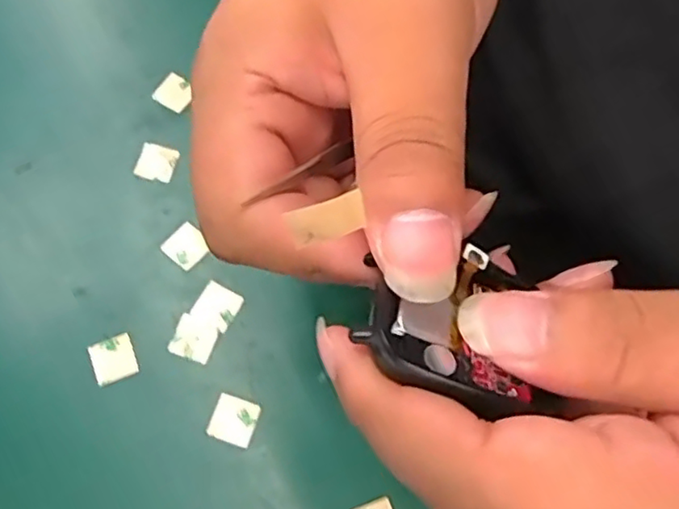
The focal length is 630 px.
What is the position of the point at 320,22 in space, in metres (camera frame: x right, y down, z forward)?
(-0.004, -0.053, 0.146)

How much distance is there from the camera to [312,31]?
0.146 m

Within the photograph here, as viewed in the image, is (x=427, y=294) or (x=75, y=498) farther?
(x=75, y=498)

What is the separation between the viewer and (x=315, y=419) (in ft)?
0.746

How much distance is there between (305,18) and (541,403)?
10.0cm

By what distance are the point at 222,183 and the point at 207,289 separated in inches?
4.25

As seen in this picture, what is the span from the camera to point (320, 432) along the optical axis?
8.87 inches

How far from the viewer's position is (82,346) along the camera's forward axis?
0.777 ft

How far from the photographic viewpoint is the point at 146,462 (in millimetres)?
222

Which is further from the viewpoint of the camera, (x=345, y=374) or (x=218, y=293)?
(x=218, y=293)

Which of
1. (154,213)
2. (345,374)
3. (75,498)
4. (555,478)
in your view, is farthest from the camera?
(154,213)

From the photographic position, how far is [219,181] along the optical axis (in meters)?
0.144

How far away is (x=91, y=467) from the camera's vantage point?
0.220 meters

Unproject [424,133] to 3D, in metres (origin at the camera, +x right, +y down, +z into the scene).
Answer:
(0.018, -0.026, 0.134)

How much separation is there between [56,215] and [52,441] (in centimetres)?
9.0

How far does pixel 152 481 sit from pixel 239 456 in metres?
0.031

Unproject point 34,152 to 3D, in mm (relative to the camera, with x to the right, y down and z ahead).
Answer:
(-130, -43, 272)

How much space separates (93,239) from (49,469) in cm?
8.8

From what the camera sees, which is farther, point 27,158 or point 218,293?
point 27,158

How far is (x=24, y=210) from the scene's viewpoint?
259 millimetres

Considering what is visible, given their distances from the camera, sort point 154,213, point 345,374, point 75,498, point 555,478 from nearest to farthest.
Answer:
point 555,478, point 345,374, point 75,498, point 154,213

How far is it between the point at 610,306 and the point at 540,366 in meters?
0.018

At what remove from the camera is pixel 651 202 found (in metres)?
0.257
